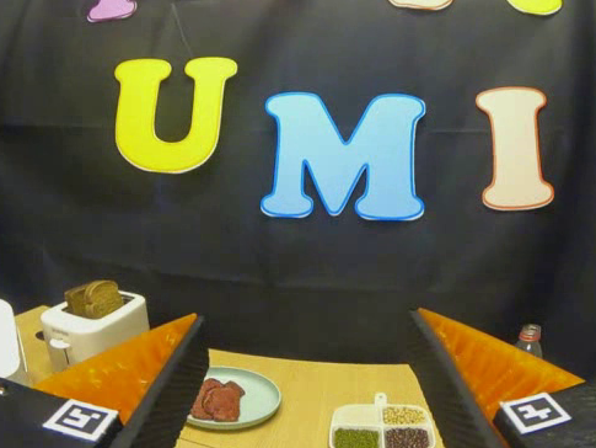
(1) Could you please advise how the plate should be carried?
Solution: Keep it level and steady.
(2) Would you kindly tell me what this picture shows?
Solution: A gripper with orange fingers faces a wooden table holding a toaster, a plate of food and a divided container, with a black cloth behind.
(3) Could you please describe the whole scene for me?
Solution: Two orange gripper fingers with black-and-white markers reach toward a wooden table. On the table are a white toaster with bread in it, a pale green plate with reddish-brown food, and a white divided container of small grains or beans. Behind it hangs a black cloth decorated with large colorful letters.
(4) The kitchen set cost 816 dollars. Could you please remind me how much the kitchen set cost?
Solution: The kitchen set cost 816 dollars.
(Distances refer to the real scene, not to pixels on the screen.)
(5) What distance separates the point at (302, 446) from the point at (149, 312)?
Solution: Close to 56.5 centimetres.
